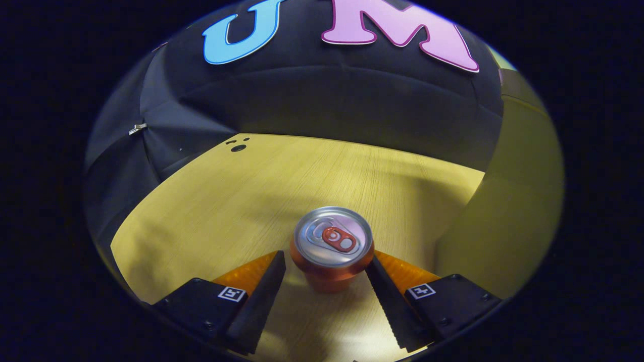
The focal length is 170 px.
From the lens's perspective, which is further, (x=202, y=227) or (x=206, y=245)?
(x=202, y=227)

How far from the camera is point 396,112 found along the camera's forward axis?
34.2cm

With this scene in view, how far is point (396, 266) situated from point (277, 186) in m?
0.28

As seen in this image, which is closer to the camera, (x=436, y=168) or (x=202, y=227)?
(x=202, y=227)

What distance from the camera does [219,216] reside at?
248mm

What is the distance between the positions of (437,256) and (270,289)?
0.753 feet

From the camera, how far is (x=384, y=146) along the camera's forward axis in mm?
452

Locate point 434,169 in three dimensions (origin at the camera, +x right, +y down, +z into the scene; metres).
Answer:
(0.304, -0.037, 0.364)

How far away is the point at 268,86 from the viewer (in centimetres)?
37.5

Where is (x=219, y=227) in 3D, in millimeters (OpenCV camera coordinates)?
(-174, 88, 227)

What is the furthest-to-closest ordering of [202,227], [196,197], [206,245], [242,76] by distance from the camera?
[242,76] → [196,197] → [202,227] → [206,245]

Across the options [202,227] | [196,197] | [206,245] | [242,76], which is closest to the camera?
[206,245]

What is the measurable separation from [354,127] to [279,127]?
262 mm

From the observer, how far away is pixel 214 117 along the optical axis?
1.763ft

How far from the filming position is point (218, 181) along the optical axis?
1.116ft

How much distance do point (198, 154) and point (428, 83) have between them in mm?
931

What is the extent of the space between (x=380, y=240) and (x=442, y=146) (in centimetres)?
36.9

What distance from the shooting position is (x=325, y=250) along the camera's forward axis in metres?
0.09

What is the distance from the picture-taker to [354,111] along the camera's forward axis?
386 mm

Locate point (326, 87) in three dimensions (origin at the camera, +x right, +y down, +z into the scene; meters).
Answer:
(0.010, -0.269, 0.346)

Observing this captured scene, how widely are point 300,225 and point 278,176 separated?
0.865ft

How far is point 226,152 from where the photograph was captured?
483mm

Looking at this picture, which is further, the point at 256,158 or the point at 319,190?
the point at 256,158
